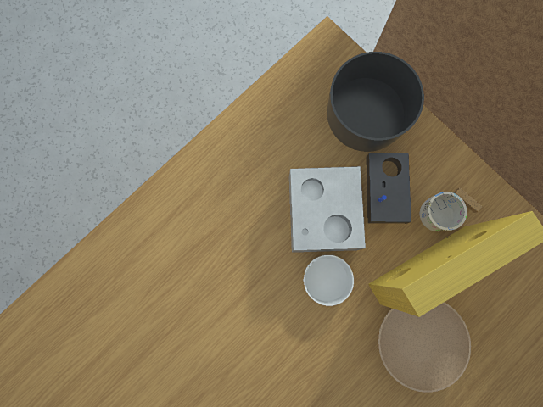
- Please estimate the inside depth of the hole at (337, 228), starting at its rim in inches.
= 1
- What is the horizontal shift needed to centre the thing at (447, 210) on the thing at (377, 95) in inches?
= 9
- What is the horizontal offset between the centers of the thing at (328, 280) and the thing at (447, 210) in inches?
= 9
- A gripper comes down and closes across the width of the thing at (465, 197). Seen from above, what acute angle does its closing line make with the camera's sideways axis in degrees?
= 45
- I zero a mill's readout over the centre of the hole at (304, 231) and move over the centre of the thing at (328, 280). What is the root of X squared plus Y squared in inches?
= 4
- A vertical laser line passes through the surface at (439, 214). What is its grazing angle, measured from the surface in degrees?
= 90
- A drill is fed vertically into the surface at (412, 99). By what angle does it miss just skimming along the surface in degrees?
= 3
